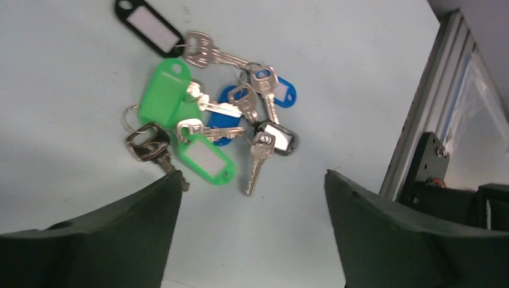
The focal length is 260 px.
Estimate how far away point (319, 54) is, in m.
0.24
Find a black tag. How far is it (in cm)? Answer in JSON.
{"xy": [138, 16], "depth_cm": 15.8}
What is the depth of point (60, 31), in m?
0.14
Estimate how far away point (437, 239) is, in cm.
5.7
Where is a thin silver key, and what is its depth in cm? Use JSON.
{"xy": [264, 141], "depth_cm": 19.8}
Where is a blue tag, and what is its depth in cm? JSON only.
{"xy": [219, 121], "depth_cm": 18.8}
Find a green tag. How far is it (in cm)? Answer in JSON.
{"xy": [161, 101], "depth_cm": 16.2}
